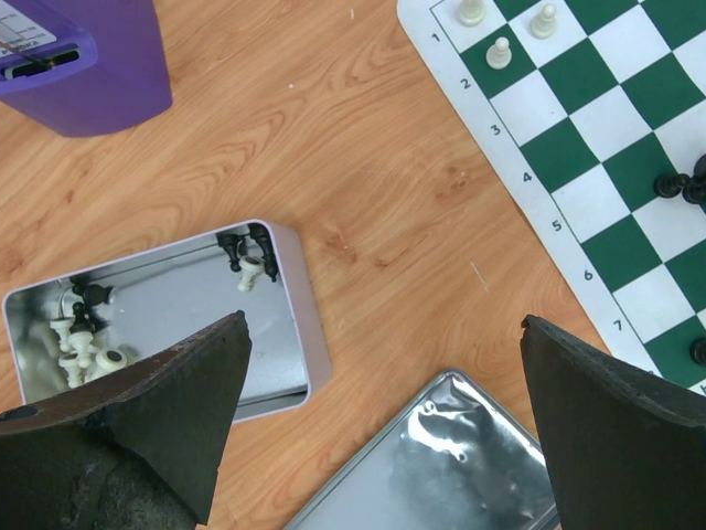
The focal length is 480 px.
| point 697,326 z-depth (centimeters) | 27.8 |
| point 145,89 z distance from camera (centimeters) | 32.9 |
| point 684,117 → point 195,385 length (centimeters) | 32.0 |
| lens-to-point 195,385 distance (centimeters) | 11.0 |
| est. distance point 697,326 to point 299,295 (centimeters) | 24.8 |
